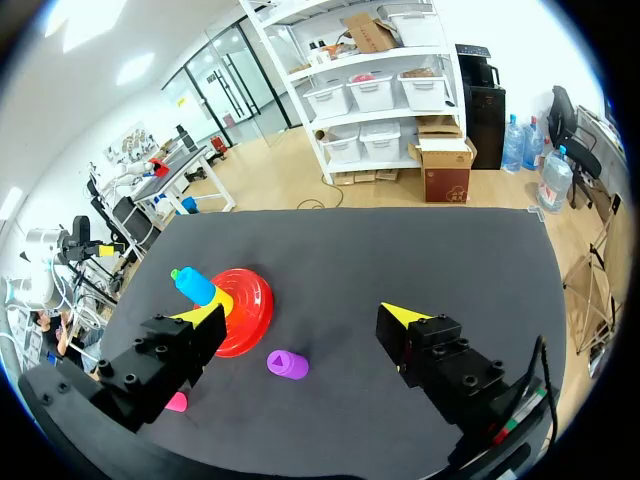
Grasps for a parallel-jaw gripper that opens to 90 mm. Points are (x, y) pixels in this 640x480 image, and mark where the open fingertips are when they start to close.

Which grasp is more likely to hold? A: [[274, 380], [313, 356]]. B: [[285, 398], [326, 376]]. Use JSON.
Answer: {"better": "A", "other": "misses"}

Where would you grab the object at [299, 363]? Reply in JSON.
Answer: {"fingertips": [[284, 384], [297, 347]]}

